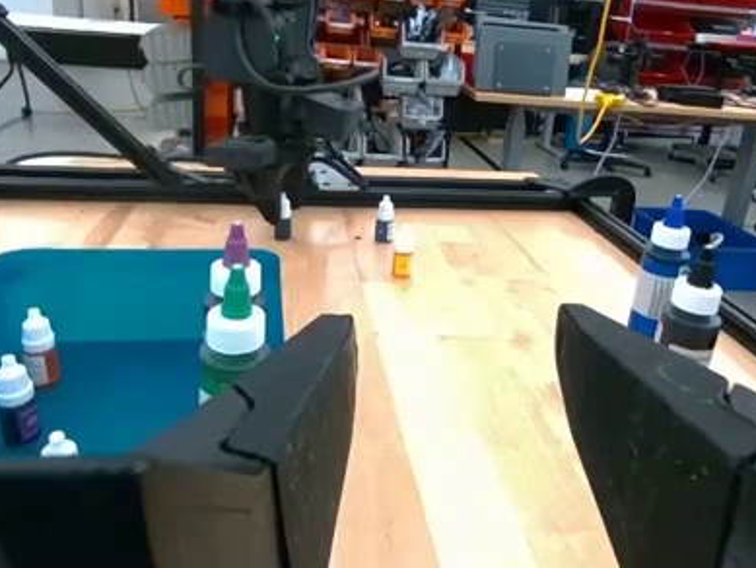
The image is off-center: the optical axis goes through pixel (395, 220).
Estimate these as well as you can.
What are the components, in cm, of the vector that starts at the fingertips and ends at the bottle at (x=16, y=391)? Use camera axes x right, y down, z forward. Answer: (-21.0, 7.2, 22.0)
